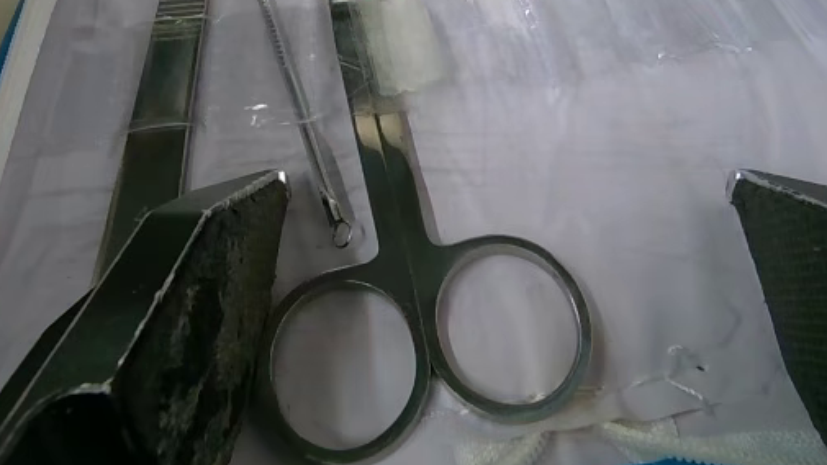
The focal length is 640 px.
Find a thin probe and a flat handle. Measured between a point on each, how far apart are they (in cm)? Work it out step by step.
Thin probe: at (287, 67), depth ≈ 12.0 cm
Flat handle: at (167, 85), depth ≈ 11.6 cm
Difference in the image plane ≈ 2.1 cm
Depth difference = 12.0 - 11.6 = 0.4 cm
Straight-line distance = √(difference in the image plane² + depth difference²) = √(2.1² + 0.4²) = 2.1 cm
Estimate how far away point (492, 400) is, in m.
0.085
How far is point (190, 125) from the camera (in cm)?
11.1
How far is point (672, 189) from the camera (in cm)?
10.6
